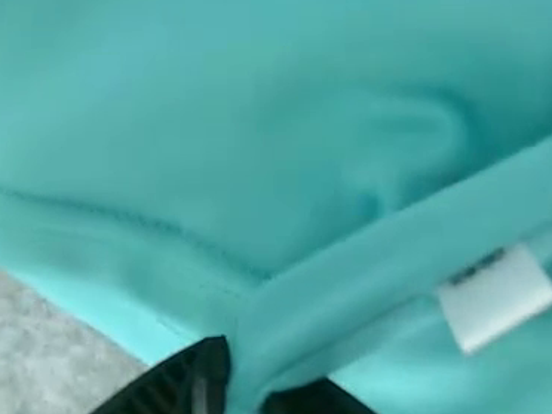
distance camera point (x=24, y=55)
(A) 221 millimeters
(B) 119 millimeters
B
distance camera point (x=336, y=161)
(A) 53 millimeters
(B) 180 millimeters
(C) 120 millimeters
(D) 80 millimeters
C
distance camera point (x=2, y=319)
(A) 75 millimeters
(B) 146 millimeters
B
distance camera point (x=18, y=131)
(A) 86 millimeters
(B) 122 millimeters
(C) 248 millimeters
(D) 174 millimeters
B
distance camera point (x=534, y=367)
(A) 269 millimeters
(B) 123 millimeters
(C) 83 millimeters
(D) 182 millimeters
B
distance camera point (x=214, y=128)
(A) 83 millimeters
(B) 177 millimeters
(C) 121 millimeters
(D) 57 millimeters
C
